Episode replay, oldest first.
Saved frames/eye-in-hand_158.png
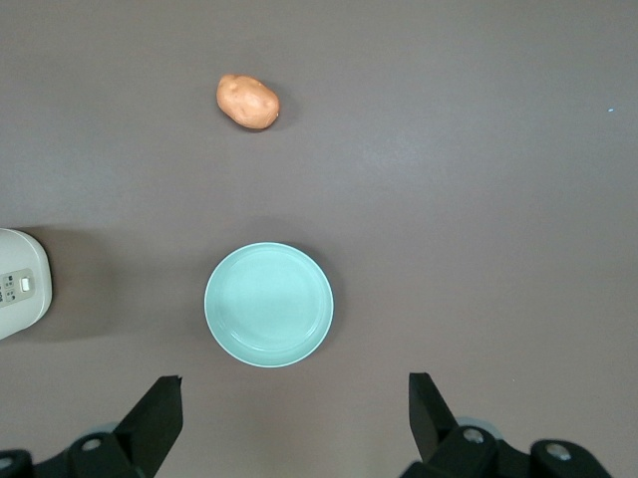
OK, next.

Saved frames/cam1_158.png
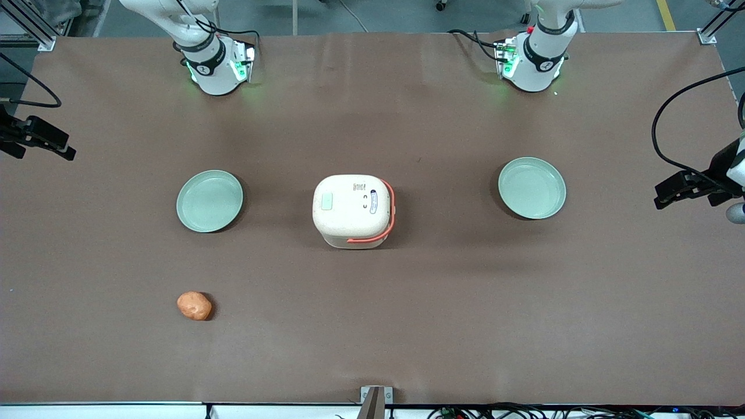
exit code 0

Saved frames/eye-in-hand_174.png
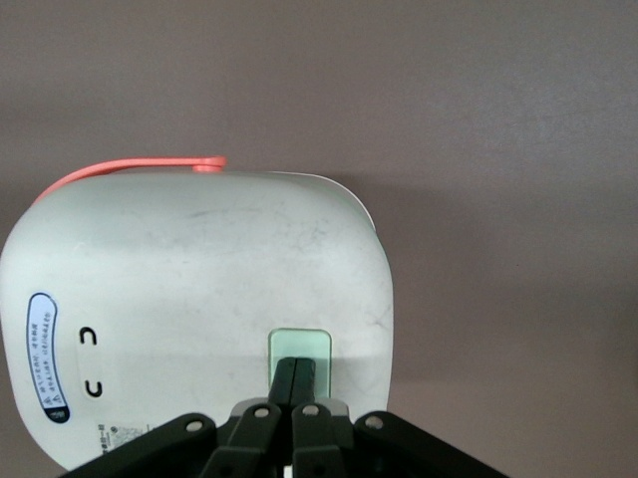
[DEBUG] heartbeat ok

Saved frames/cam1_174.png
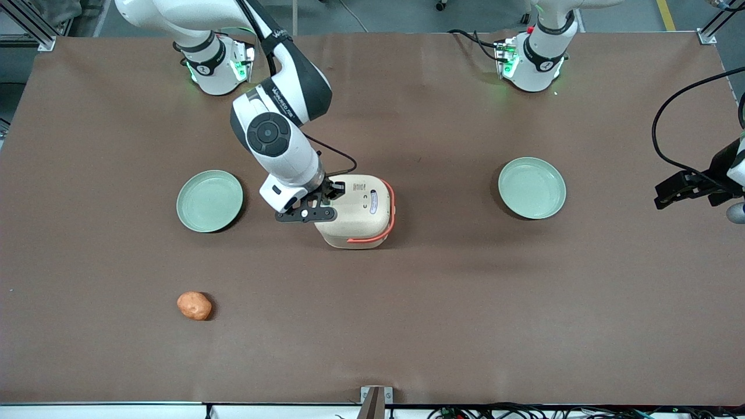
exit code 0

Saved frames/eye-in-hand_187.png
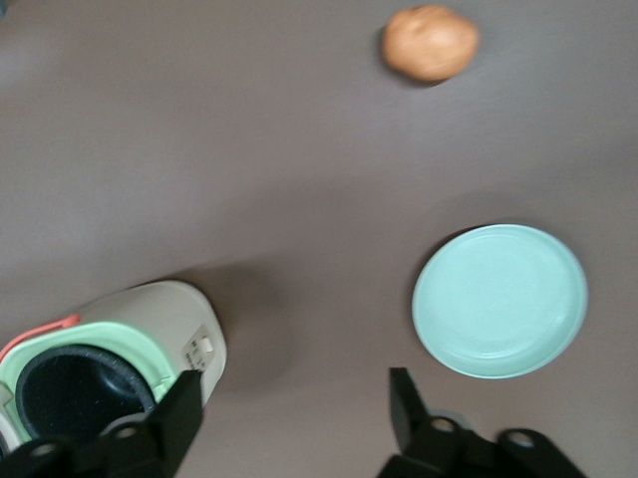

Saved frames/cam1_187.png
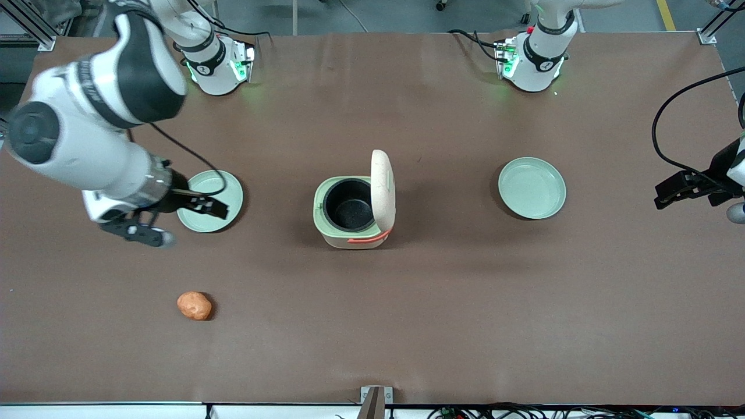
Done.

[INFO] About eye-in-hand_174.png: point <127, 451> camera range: 9 cm.
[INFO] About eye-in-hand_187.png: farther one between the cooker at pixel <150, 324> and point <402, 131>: Point <402, 131>.
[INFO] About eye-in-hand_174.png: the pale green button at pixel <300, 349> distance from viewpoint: 15 cm.
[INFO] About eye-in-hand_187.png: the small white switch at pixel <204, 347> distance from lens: 44 cm.
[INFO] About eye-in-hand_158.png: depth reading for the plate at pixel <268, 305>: 61 cm.
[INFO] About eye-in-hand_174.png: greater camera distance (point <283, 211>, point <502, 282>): Point <502, 282>.
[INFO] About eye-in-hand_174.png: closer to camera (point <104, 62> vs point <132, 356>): Point <132, 356>.
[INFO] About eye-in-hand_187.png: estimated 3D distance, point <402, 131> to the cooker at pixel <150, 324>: 34 cm.
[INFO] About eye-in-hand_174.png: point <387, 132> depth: 31 cm.
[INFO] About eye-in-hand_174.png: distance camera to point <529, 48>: 29 cm.
